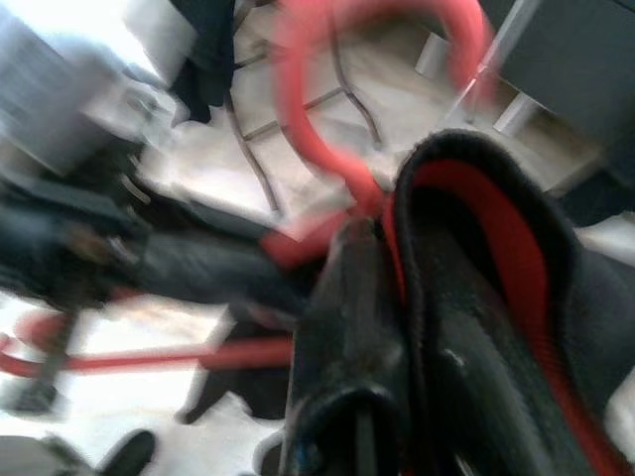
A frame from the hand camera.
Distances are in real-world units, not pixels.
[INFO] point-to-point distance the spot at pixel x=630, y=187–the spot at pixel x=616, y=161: 70mm.
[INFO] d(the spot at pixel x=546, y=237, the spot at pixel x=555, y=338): 17mm.
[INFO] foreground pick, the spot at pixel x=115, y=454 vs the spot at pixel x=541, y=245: The spot at pixel x=541, y=245.
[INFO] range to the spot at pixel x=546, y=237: 70mm.
